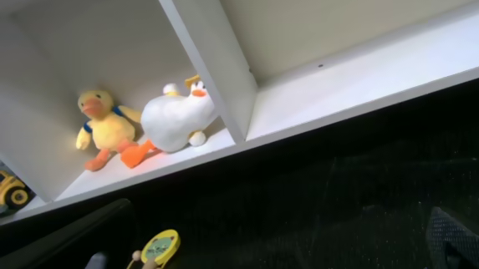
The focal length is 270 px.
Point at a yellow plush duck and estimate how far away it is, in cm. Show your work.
Pixel: (109, 125)
Endpoints: (106, 162), (109, 95)
Size in pixels = √((109 − 106)² + (162 − 95)²) = 67 px
Actual size ≈ 11.1 cm
Depth = focal length × actual size / size in pixels = 270 × 11.1 / 67 = 44.7 cm
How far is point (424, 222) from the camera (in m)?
0.083
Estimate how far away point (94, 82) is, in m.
0.467
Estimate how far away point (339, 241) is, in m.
0.269
